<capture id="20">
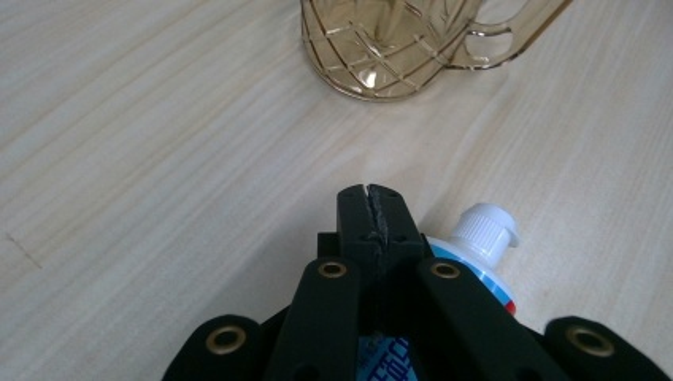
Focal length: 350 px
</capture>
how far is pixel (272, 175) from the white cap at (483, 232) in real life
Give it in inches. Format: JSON {"estimate_in": 3.2}
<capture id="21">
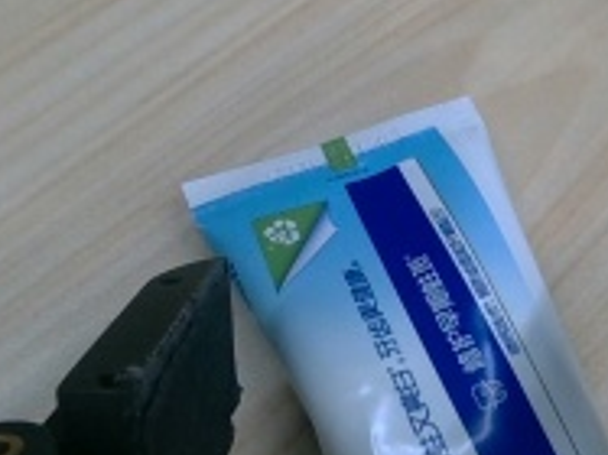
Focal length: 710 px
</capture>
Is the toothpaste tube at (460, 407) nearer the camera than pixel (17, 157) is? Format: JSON {"estimate": true}
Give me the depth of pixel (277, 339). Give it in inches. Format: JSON {"estimate_in": 4.8}
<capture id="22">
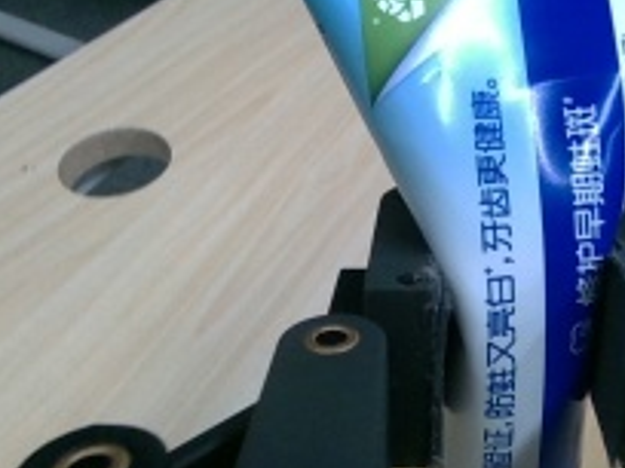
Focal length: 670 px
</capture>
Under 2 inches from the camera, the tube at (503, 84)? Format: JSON {"estimate": false}
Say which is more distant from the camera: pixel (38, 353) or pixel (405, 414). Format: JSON {"estimate": "pixel (38, 353)"}
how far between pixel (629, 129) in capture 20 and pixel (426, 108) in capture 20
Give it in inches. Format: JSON {"estimate_in": 3.9}
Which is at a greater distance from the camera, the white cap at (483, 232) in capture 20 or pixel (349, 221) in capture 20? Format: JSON {"estimate": "white cap at (483, 232) in capture 20"}
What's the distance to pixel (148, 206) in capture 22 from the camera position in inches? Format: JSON {"estimate_in": 12.4}
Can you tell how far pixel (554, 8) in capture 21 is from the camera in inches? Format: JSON {"estimate_in": 6.2}
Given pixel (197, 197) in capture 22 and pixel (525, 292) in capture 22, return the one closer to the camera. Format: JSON {"estimate": "pixel (525, 292) in capture 22"}
